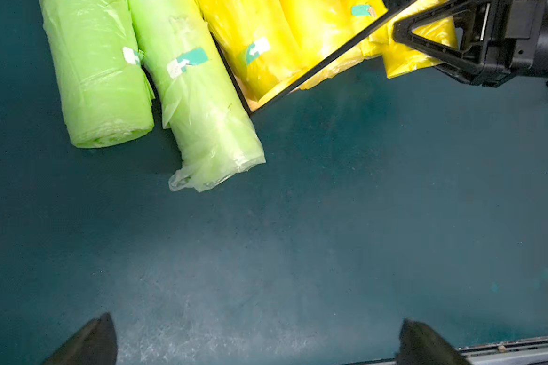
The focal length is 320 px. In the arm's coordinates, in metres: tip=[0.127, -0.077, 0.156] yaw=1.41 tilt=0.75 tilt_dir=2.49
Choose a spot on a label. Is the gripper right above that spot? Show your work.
Label: at (195, 57)
Where the gripper would land: (174, 269)
Error right in the picture ≈ -0.001 m
Error up in the picture ≈ 0.133 m
Picture right, in the arm's axes = (cos(yaw), sin(yaw)) = (cos(1.41), sin(1.41)) = (0.160, 0.987)
Picture up, in the arm's axes = (-sin(yaw), cos(yaw)) = (-0.987, 0.160)
Move = error right · picture right + error up · picture up = -0.001 · (0.160, 0.987) + 0.133 · (-0.987, 0.160) = (-0.131, 0.020) m
New position = tip + move = (0.127, -0.077) + (-0.131, 0.020) = (-0.004, -0.057) m
Distance to move = √((-0.131)² + 0.020²) = 0.133 m
Lined up (within 0.02 m)? 0.133 ≥ 0.02, so no
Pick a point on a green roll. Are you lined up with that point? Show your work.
Green roll: at (104, 86)
Where the gripper would land: (174, 269)
Error right in the picture ≈ -0.054 m
Error up in the picture ≈ 0.106 m
Picture right, in the arm's axes = (cos(yaw), sin(yaw)) = (cos(1.41), sin(1.41)) = (0.160, 0.987)
Picture up, in the arm's axes = (-sin(yaw), cos(yaw)) = (-0.987, 0.160)
Move = error right · picture right + error up · picture up = -0.054 · (0.160, 0.987) + 0.106 · (-0.987, 0.160) = (-0.113, -0.036) m
New position = tip + move = (0.127, -0.077) + (-0.113, -0.036) = (0.014, -0.113) m
Distance to move = √((-0.113)² + (-0.036)²) = 0.119 m
Lined up (within 0.02 m)? 0.119 ≥ 0.02, so no
